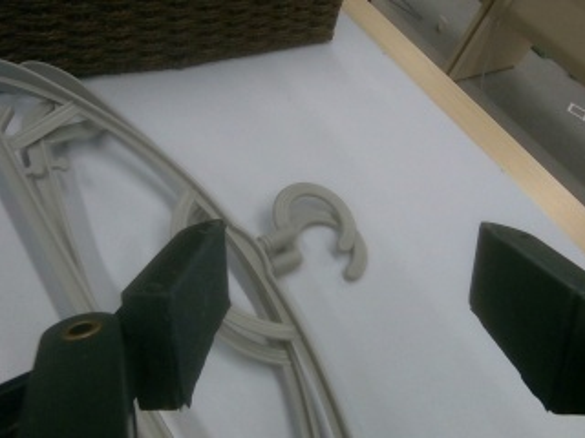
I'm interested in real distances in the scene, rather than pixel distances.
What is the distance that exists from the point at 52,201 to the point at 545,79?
234.7 cm

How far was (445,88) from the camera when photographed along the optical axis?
486 millimetres

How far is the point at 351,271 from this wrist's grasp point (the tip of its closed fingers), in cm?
17.1

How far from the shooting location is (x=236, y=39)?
1.231 feet

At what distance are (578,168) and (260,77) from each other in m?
1.710

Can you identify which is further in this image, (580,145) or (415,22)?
(415,22)

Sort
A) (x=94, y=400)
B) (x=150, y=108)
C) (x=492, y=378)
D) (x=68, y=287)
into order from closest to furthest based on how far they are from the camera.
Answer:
(x=94, y=400) < (x=68, y=287) < (x=492, y=378) < (x=150, y=108)

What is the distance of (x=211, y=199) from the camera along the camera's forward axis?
0.284 m

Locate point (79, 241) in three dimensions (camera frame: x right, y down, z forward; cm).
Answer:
(-13.1, 1.4, 25.3)

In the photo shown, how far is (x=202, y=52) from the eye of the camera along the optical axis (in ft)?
1.202

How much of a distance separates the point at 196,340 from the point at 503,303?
0.218 feet

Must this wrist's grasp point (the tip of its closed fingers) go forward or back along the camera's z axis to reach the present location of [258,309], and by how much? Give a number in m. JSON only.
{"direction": "forward", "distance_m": 0.139}

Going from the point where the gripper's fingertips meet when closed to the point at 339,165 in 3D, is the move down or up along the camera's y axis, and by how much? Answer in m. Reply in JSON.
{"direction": "up", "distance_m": 0.053}

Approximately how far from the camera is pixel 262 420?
21.6 centimetres

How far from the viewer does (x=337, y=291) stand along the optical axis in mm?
271

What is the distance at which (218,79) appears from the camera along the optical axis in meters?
0.369

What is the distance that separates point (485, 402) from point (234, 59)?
1.178ft

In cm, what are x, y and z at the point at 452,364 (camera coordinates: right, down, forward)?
(10.7, 9.7, 25.8)

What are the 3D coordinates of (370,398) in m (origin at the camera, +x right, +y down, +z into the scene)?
(0.047, 0.107, 0.234)

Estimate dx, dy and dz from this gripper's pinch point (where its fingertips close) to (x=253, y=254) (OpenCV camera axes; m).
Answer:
(-0.040, 0.017, 0.153)

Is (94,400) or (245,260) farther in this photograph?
(245,260)

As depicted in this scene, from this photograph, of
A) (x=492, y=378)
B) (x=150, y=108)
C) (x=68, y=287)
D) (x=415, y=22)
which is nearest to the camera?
(x=68, y=287)

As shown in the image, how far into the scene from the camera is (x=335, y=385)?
9.21 inches

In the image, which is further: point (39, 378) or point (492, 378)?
point (492, 378)

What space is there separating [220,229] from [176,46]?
0.305 m

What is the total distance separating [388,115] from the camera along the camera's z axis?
397mm

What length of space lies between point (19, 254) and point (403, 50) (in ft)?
1.577
